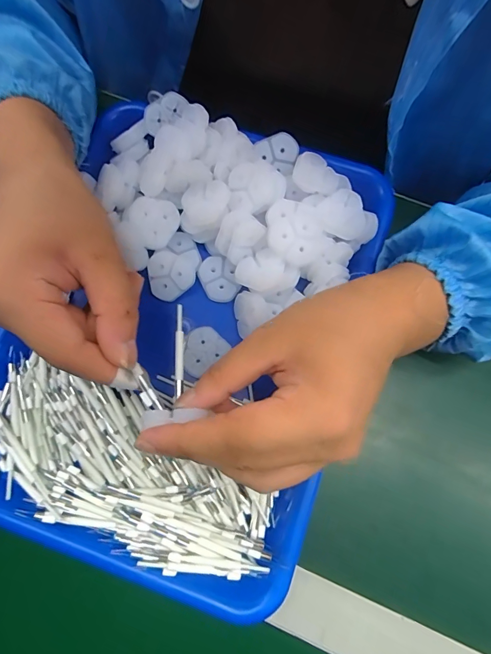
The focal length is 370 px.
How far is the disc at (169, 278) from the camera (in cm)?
29.0
